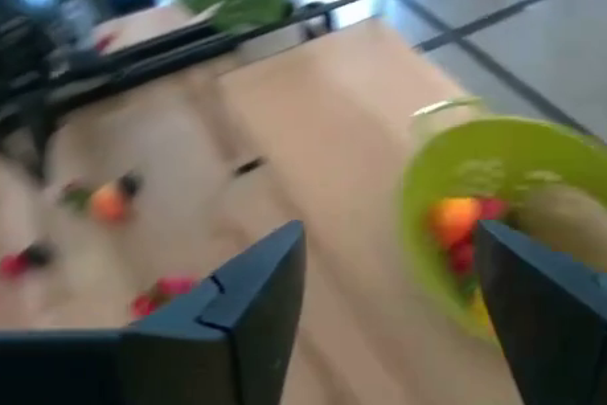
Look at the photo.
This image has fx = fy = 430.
The forward offset of the green colander at pixel (500, 154) from the gripper's fingertips along the approach axis is 190 mm.
The range from the camera to the brown-green kiwi-like ball at pixel (565, 219) is 290 mm.
For the fingers to line up with the green colander at pixel (500, 154), the hand should shift 89 mm right.
